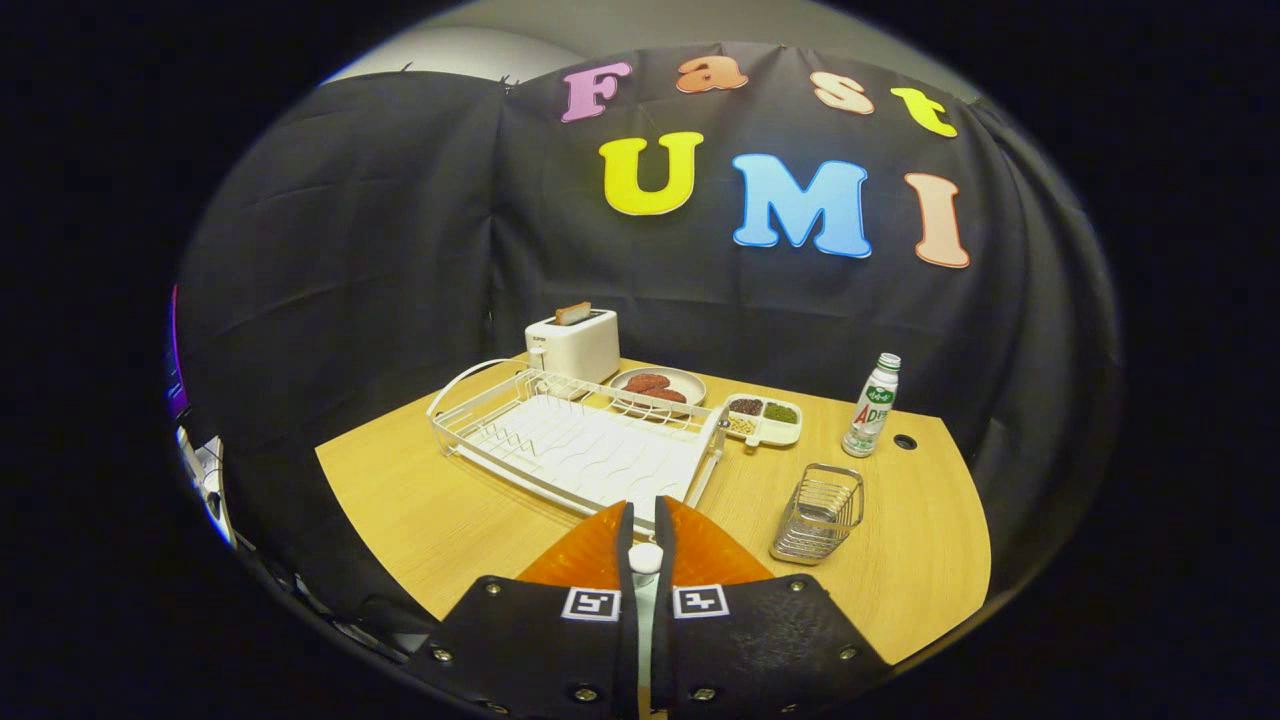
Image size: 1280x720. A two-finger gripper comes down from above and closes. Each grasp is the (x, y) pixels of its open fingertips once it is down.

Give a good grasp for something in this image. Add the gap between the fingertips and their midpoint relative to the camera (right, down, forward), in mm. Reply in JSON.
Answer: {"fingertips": [[781, 514], [853, 536]], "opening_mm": 90, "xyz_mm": [177, 186, 276]}

